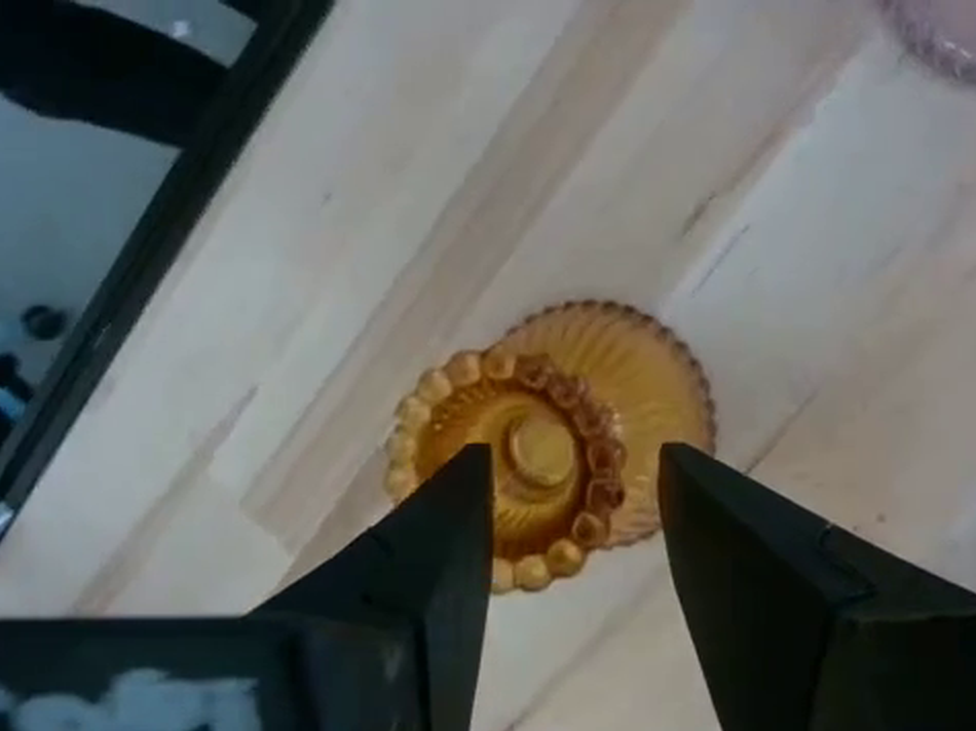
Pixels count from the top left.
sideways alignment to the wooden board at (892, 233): Right by 8.3 centimeters
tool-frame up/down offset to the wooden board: Up by 2.7 centimeters
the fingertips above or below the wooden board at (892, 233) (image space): Below
